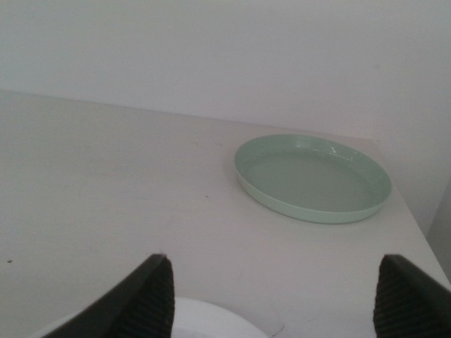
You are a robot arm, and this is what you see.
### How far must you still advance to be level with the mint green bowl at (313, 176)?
39.4 cm

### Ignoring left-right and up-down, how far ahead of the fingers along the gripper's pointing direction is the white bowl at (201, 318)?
14.2 cm

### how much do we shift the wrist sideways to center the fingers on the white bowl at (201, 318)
Left 4.5 cm

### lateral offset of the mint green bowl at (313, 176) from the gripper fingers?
Right 6.4 cm

